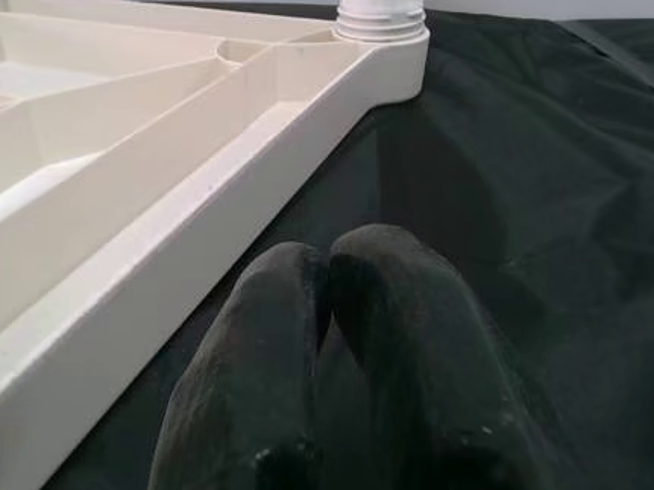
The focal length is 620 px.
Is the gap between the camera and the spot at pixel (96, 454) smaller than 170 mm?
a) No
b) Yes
b
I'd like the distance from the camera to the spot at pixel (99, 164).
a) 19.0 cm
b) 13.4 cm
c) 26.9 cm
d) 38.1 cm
a
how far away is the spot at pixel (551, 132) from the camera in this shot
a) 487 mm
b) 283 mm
b
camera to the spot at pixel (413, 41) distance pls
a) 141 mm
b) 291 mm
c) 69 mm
b
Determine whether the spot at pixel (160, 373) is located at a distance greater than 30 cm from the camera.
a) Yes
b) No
b
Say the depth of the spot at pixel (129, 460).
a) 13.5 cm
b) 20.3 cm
a
